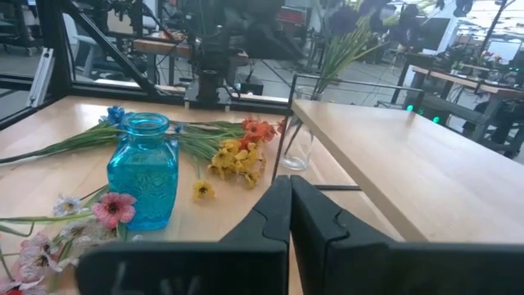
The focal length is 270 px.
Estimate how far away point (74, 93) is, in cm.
66.2
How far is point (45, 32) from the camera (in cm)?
59.3
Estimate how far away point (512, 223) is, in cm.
16.0
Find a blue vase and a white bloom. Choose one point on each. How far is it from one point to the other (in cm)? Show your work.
Blue vase: at (142, 166), depth ~ 25.9 cm
White bloom: at (68, 207), depth ~ 30.2 cm
Difference in the image plane ~ 11.7 cm
Depth difference = 30.2 - 25.9 = 4.3 cm
Distance = sqrt(difference in the image plane**2 + depth difference**2) = sqrt(11.7**2 + 4.3**2) = 12.5 cm
